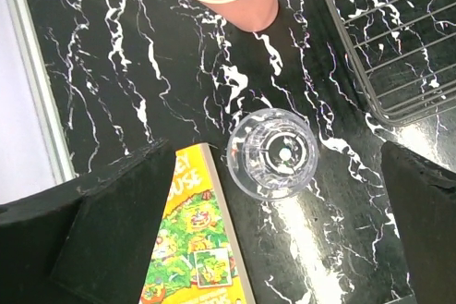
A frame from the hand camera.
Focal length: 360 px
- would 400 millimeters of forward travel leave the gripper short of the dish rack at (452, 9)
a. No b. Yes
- a
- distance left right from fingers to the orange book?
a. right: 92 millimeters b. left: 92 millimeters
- b
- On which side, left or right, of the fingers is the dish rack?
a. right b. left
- a
